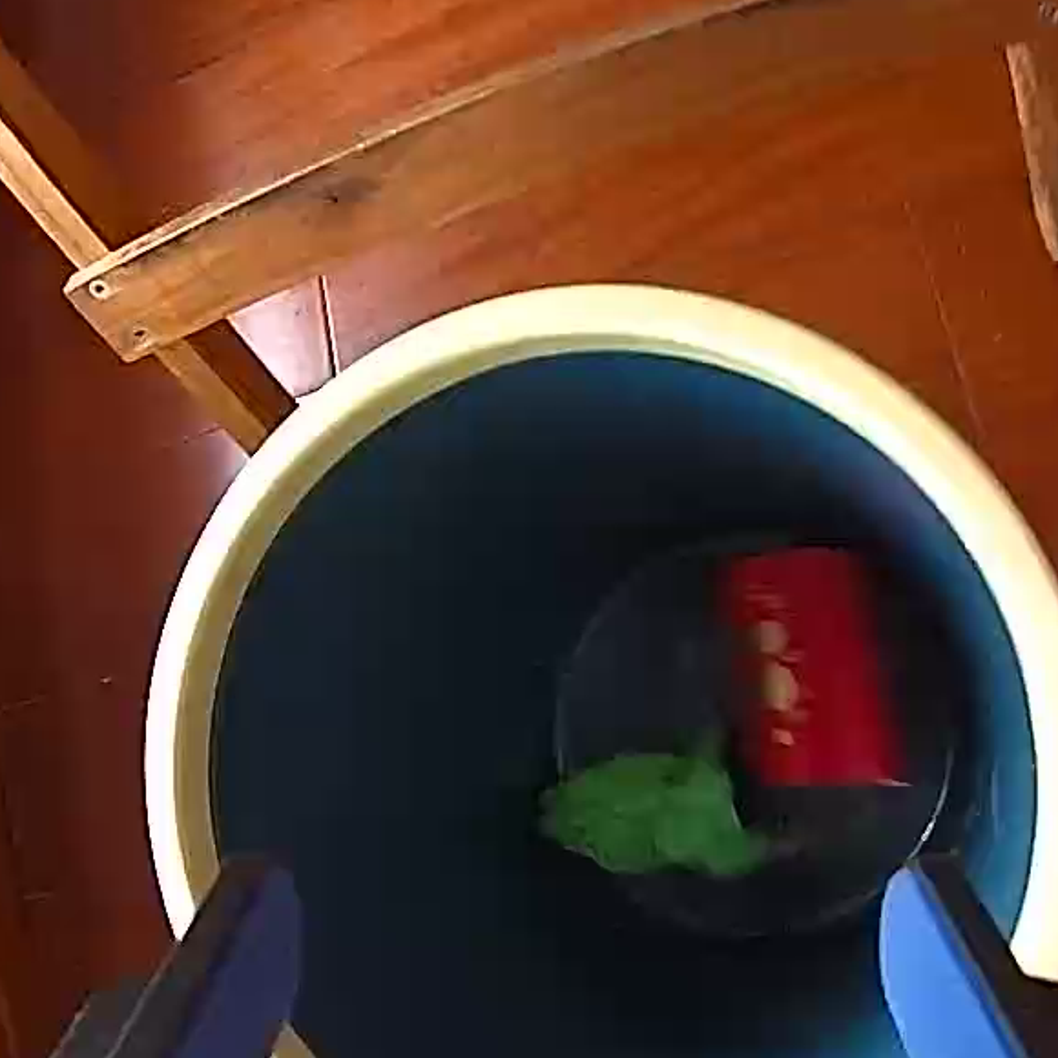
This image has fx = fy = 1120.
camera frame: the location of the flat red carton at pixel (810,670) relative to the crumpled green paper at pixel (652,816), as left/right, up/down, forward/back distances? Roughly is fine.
right 6 cm / up 6 cm / back 2 cm
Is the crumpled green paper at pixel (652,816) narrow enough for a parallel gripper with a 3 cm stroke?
no
